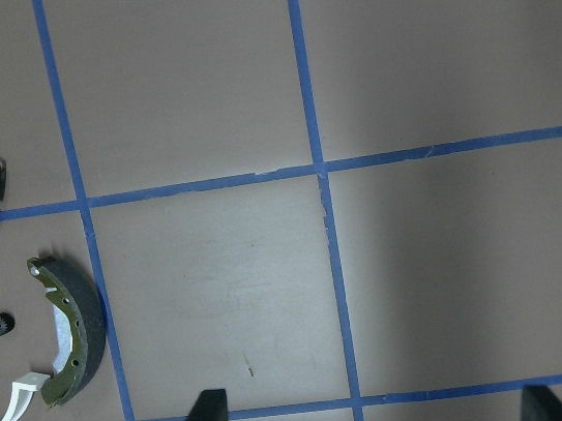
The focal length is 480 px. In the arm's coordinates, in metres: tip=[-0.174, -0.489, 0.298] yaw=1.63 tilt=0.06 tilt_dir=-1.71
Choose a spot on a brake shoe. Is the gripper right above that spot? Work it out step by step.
Brake shoe: at (72, 338)
Where the gripper would land: (368, 252)
Error right in the image ≈ -0.295 m
Error up in the image ≈ -0.083 m
Image right, in the arm's axes = (cos(yaw), sin(yaw)) = (cos(1.63), sin(1.63)) = (-0.059, 0.998)
Image up, in the arm's axes = (-sin(yaw), cos(yaw)) = (-0.998, -0.059)
Move = error right · image right + error up · image up = -0.295 · (-0.059, 0.998) + (-0.083) · (-0.998, -0.059) = (0.100, -0.290) m
New position = tip + move = (-0.174, -0.489) + (0.100, -0.290) = (-0.074, -0.779) m
Distance to move = √(0.100² + (-0.290)²) = 0.307 m
Lined up (within 0.02 m)? 0.307 ≥ 0.02, so no
